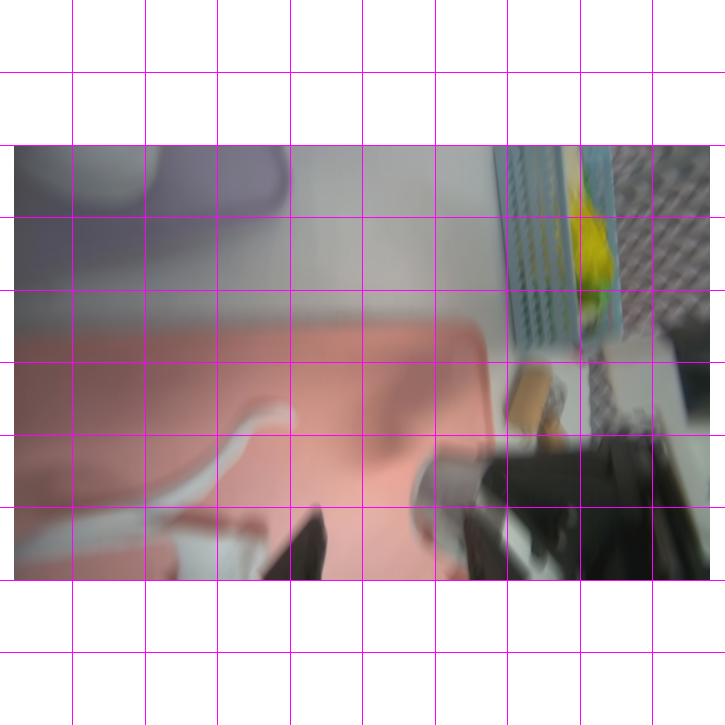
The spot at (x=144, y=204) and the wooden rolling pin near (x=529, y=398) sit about 42.1 centimeters from each other.
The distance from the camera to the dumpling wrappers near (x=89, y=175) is 11.6 centimeters.
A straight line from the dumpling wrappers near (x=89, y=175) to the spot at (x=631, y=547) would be 31.2 centimeters long.
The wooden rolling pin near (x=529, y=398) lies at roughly 34.1 centimeters from the camera.
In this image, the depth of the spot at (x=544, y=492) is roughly 14.4 centimeters.
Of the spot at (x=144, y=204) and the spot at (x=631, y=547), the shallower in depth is the spot at (x=631, y=547).
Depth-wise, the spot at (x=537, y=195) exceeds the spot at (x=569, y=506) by 18.0 centimeters.
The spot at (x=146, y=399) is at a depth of 14.2 centimeters.
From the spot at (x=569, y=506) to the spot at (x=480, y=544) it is 10.0 centimeters.
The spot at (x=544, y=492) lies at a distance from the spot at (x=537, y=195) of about 34.7 centimeters.
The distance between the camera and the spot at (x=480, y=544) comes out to 7.4 centimeters.
